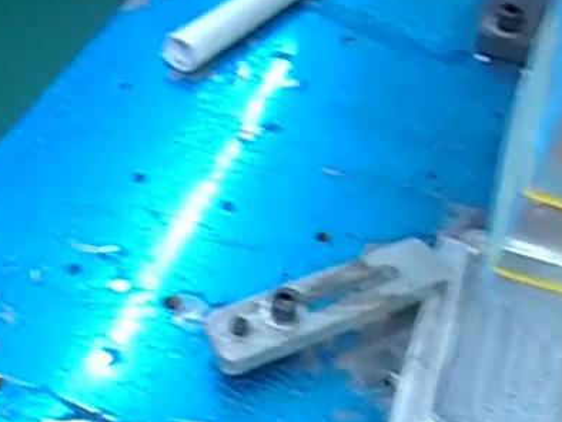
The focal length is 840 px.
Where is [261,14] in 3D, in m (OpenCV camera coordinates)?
(-0.014, -0.145, 0.619)

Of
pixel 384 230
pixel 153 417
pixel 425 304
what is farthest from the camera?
pixel 384 230

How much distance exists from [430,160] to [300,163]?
0.08 m

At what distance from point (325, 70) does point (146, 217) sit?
185 mm

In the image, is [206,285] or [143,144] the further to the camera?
[143,144]

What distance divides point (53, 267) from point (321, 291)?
149 millimetres

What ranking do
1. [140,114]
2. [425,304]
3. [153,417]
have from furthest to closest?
1. [140,114]
2. [425,304]
3. [153,417]

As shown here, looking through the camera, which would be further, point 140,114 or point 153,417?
point 140,114

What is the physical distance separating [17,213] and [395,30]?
0.32 m

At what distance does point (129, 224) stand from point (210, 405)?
0.429 ft

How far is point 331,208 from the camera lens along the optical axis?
50.7cm

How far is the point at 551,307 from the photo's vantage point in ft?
1.42

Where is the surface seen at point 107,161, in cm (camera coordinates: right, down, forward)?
(-10.8, -3.1, 51.7)

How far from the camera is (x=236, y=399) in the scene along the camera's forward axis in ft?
1.35

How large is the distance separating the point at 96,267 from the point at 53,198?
5.7cm

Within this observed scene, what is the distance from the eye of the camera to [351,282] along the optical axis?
0.44 metres

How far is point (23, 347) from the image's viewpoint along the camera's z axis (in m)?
0.42

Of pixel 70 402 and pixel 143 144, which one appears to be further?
pixel 143 144

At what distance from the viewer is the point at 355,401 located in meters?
0.42

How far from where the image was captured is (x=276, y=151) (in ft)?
1.78

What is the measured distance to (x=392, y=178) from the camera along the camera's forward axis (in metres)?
0.53

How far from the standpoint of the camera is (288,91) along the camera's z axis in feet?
1.90

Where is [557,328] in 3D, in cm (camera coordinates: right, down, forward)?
(13.7, 5.9, 42.4)
